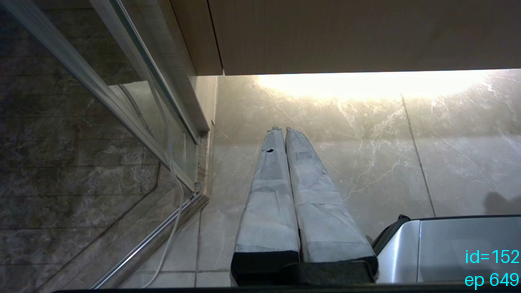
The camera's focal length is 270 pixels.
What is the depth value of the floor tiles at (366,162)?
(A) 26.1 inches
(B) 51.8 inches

(A)

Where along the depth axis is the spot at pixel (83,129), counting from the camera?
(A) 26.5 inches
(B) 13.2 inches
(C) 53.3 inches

(A)

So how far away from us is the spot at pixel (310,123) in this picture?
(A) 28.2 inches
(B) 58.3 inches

(A)

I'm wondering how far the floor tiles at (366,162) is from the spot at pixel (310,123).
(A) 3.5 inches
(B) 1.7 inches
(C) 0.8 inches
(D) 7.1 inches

(D)

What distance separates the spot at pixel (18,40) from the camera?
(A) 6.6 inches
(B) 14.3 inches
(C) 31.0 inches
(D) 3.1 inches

(C)

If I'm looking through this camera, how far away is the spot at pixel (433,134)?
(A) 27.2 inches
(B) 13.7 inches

(A)

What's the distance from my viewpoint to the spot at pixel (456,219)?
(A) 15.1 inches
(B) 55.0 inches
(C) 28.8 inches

(A)

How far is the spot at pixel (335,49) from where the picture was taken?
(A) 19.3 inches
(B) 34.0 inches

(A)

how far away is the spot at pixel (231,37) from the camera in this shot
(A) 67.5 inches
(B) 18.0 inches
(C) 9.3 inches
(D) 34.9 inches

(B)

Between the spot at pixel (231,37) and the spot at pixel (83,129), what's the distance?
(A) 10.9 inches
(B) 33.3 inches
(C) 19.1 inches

(C)

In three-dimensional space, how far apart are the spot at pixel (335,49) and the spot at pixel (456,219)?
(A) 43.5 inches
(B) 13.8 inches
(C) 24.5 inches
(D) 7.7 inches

(B)

